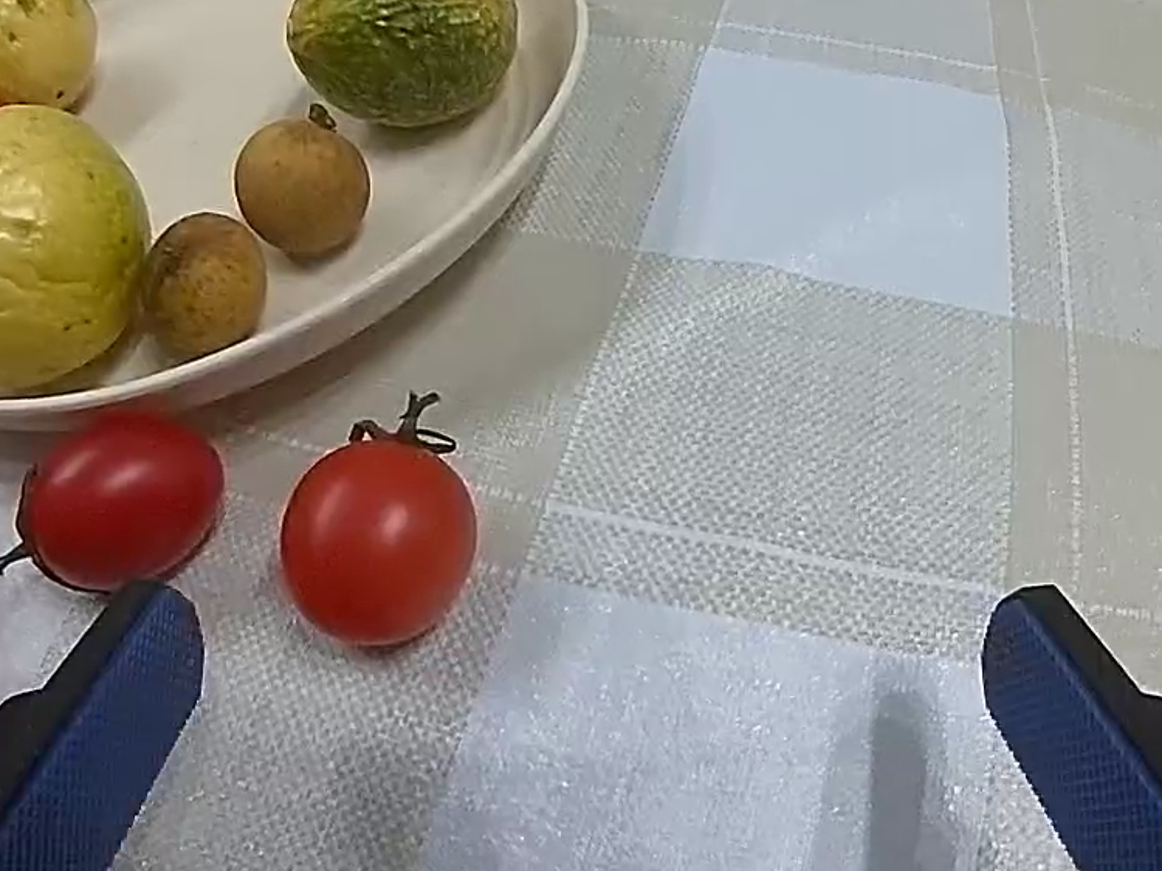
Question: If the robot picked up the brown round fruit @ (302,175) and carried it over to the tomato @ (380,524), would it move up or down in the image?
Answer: down

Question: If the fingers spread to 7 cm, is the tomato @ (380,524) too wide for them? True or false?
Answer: false

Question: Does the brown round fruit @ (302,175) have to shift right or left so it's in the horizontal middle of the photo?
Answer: right

